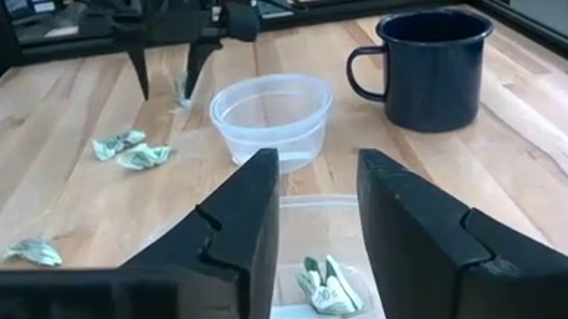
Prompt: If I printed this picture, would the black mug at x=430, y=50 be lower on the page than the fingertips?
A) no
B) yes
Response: A

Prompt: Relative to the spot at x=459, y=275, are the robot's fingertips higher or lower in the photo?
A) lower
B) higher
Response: B

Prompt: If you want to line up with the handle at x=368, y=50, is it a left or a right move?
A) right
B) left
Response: A

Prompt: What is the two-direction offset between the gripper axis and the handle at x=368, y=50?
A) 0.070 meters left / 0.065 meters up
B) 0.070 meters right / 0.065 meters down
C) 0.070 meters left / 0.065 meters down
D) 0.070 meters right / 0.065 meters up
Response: B

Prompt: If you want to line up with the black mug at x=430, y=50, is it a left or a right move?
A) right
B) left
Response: A

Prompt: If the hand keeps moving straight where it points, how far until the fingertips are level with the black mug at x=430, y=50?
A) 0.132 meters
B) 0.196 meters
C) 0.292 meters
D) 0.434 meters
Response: C

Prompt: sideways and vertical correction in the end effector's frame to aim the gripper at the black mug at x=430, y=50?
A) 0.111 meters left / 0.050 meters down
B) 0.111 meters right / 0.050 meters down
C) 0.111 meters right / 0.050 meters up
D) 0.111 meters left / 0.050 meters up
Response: B

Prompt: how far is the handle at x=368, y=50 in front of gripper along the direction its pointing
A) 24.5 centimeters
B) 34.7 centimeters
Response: B

